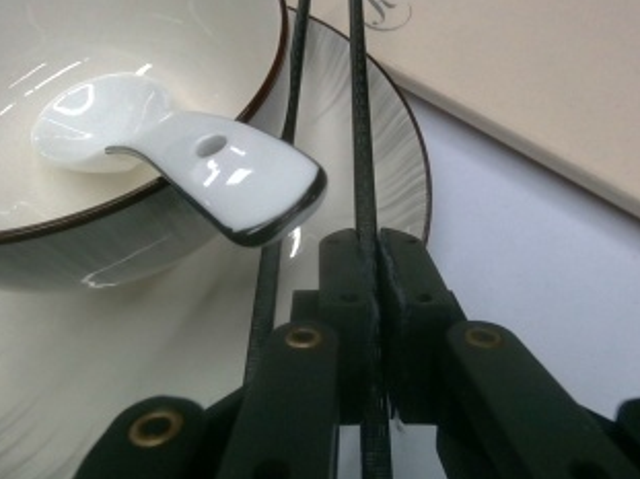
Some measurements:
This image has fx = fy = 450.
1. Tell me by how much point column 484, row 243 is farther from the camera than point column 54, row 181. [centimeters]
It's 2.3 centimetres farther away.
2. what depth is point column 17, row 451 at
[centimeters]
Close to 11.6 centimetres.
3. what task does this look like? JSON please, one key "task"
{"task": "handling a thin dark rod at a table setting"}
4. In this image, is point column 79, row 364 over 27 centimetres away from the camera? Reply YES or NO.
NO
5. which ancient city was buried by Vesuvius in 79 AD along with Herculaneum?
Pompeii
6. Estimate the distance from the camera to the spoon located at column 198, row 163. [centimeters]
Depth: 7.2 centimetres.
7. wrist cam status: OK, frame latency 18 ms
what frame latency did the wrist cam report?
18 ms
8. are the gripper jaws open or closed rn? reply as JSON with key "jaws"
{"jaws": "closed"}
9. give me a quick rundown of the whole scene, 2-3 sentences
A light, dark-rimmed bowl sits on a matching plate, with a glossy white spoon resting in it. Two thin dark rods run across the view, one of them between the black gripper jaws. A flat beige item with a curly printed mark lies at the upper right on a pale surface.
